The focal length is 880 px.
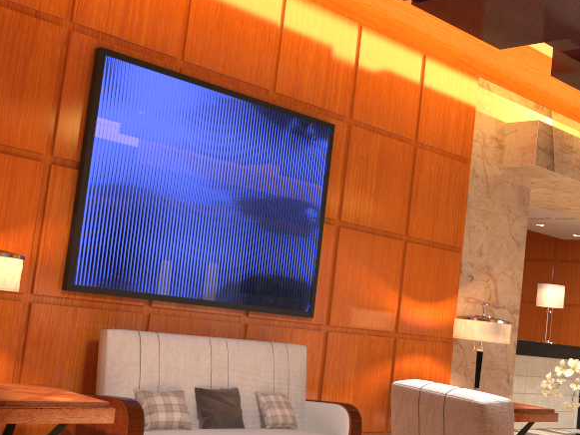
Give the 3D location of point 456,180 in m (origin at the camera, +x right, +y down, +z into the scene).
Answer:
(1.47, -0.33, 7.73)

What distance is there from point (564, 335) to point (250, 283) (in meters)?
11.0

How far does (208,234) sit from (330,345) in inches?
57.8

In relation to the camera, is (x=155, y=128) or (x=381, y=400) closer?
(x=155, y=128)

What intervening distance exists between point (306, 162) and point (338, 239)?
0.69m

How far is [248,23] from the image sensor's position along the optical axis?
614cm

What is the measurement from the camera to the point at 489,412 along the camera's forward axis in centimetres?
254

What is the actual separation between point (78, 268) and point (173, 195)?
2.62ft

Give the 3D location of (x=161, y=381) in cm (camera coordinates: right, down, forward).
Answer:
(-76, 98, 528)

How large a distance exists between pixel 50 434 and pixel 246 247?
6.90 ft

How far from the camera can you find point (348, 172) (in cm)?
681

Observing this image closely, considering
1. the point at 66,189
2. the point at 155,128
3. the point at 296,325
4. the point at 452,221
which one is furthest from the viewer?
the point at 452,221

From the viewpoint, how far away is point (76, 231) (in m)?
5.19

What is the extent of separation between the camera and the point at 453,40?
7746 millimetres

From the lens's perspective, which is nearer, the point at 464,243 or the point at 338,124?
the point at 338,124

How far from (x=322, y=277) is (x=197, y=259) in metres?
1.21

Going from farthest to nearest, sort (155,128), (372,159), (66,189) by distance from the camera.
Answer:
(372,159), (155,128), (66,189)

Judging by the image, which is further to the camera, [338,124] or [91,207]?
[338,124]

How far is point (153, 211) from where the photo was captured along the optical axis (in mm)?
5548

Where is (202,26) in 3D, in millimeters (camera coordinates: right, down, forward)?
(-577, -1259, 5874)

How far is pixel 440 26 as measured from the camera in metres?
7.62

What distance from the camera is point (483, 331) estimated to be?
6.78 metres

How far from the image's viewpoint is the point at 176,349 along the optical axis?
17.7 ft
